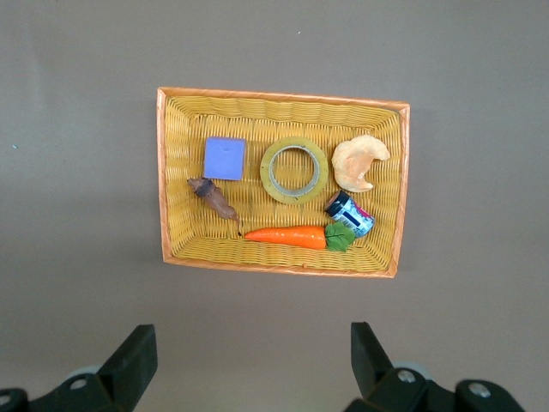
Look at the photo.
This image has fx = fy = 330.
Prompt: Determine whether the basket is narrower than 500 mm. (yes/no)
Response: Yes

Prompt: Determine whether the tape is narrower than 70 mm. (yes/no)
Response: No

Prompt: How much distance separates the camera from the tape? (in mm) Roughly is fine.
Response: 572 mm

